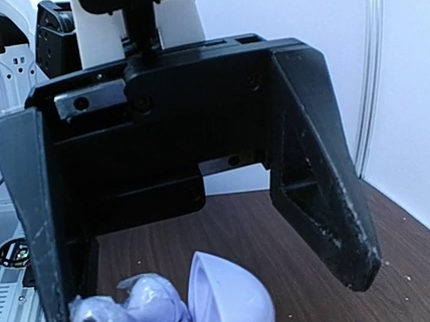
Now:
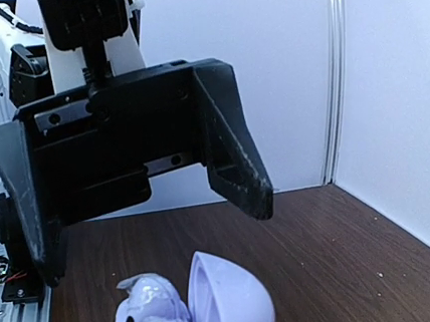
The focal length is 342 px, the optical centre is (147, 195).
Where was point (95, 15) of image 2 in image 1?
moved
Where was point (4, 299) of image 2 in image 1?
[25, 284]
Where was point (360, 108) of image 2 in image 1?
[394, 104]
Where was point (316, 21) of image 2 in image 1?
[354, 12]
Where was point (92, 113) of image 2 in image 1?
moved
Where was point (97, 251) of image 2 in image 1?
[123, 237]
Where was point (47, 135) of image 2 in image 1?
moved
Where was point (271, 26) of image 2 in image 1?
[309, 14]
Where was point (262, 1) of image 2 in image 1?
out of view
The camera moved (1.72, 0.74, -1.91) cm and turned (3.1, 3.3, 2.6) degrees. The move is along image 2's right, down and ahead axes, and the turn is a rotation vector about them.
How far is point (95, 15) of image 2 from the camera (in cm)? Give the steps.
In image 1: it moved, so can't triangulate
Depth by eye ~ 12.9 cm
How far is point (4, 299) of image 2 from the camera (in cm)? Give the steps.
In image 1: (25, 284)
Lens distortion: too large to triangulate
Depth by eye ~ 48.1 cm
